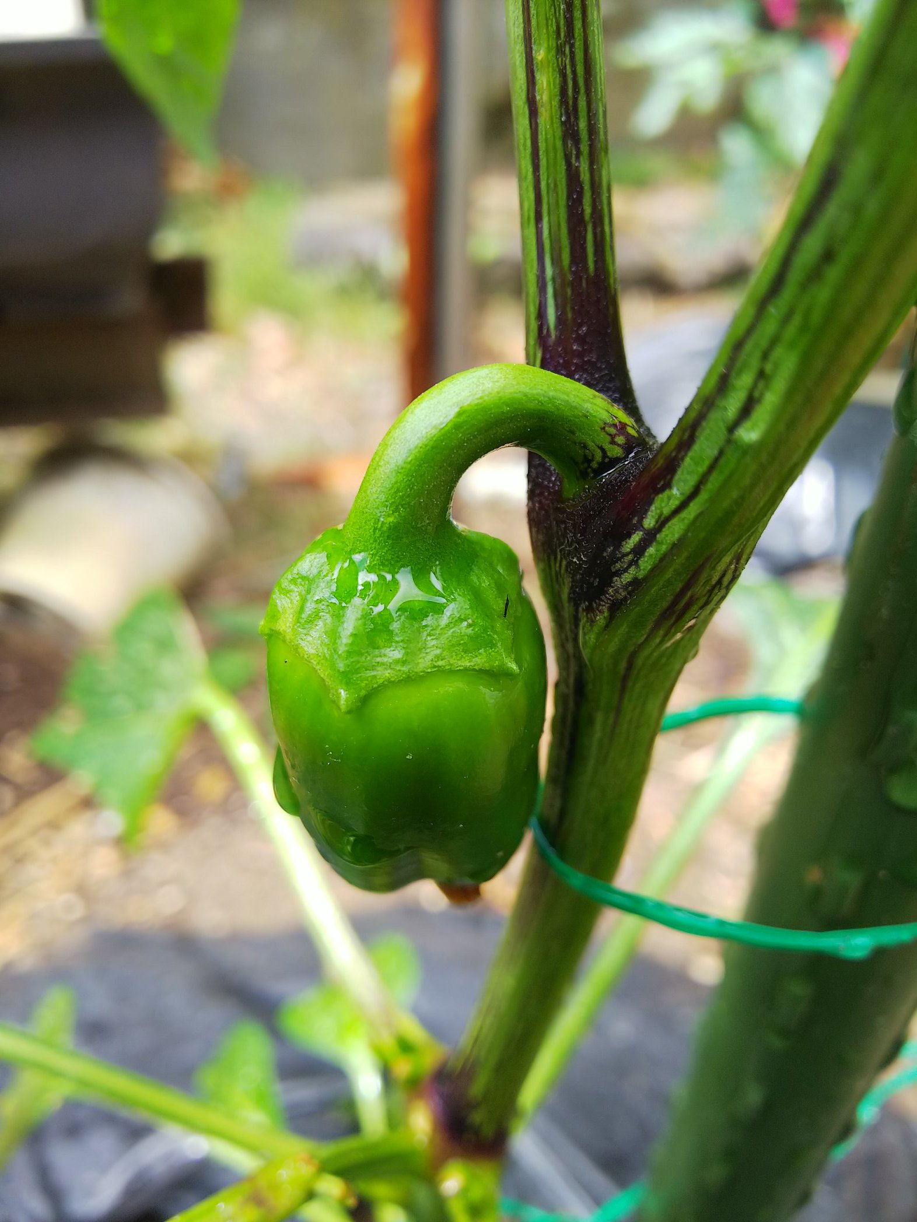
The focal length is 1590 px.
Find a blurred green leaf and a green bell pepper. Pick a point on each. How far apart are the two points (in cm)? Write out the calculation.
Blurred green leaf: pixel (130, 708), depth ~ 32.1 cm
Green bell pepper: pixel (427, 644), depth ~ 16.7 cm
Difference in the image plane ~ 6.5 cm
Depth difference = 32.1 - 16.7 = 15.4 cm
Total distance = sqrt(difference in the image plane**2 + depth difference**2) = sqrt(6.5**2 + 15.4**2) = 16.7 cm
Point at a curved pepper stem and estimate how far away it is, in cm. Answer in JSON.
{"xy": [482, 430], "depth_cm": 15.9}
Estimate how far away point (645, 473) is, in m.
0.16
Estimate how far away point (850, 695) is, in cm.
19.2
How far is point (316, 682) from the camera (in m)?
0.17
